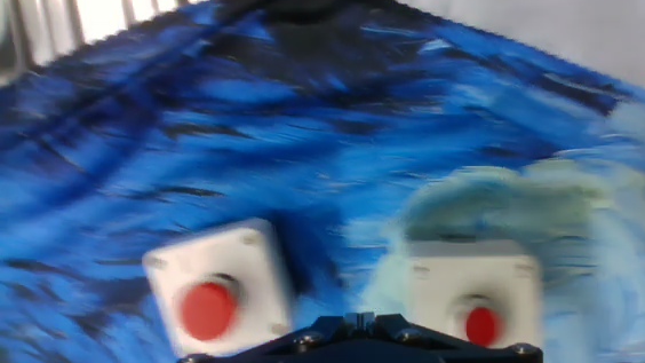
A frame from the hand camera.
Query: Estimate the camera's range to the red cap seen at (209, 304). [centimetres] No need to be exact. Answer in JSON.
Result: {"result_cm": 29}
Query: What's the minimum gripper opening that fits around the red cap seen at (209, 304)? [centimetres] No need to be exact. Answer in JSON.
Result: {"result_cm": 3}
